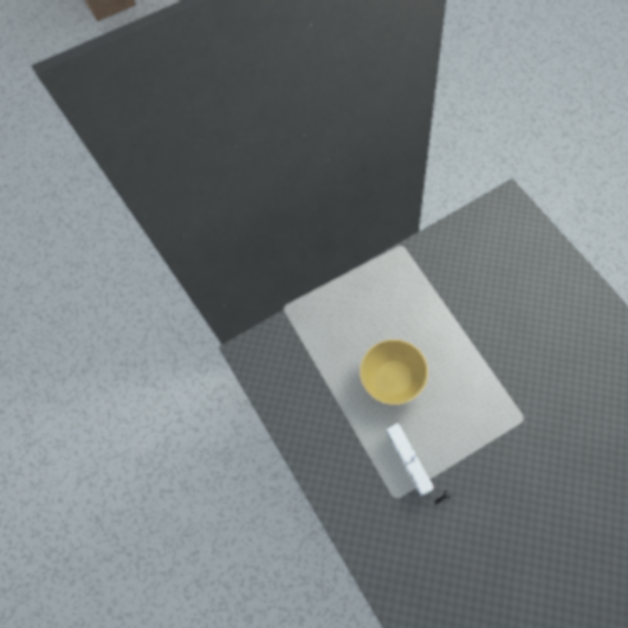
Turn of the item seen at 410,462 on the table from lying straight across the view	65 degrees
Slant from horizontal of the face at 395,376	0 degrees
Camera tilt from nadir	25 degrees
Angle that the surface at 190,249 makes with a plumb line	0 degrees
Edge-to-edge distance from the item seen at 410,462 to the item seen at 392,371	3cm
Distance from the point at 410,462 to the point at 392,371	17cm
